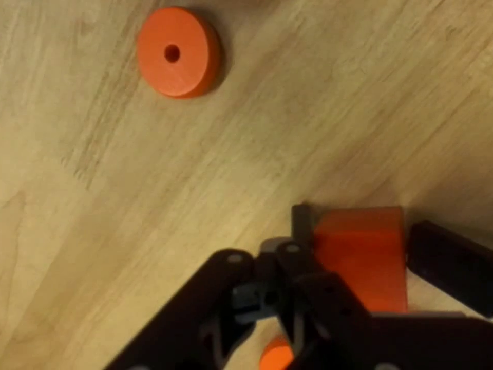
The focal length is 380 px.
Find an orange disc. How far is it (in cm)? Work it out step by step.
Location: (178, 49)
Endpoints: (137, 52), (220, 52)
Size in the image = 220 - 137 = 83 px
Actual size ≈ 3.6 cm
Distance from the camera = focal length × actual size / size in the image = 380 × 3.6 / 83 = 16.5 cm
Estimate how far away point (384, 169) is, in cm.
15.3
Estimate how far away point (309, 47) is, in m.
0.150
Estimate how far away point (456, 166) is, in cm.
14.4
